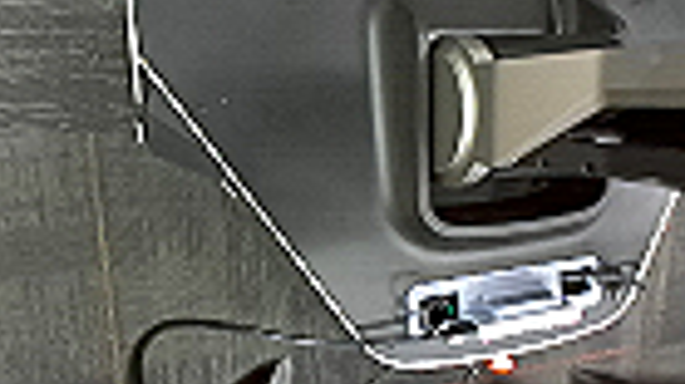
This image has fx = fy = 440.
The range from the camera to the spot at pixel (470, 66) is 338 mm.
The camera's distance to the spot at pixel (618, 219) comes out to 477 mm.
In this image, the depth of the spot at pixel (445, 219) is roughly 407 mm.
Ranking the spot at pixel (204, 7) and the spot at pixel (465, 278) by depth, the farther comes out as the spot at pixel (465, 278).
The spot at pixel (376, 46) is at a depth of 388 mm.
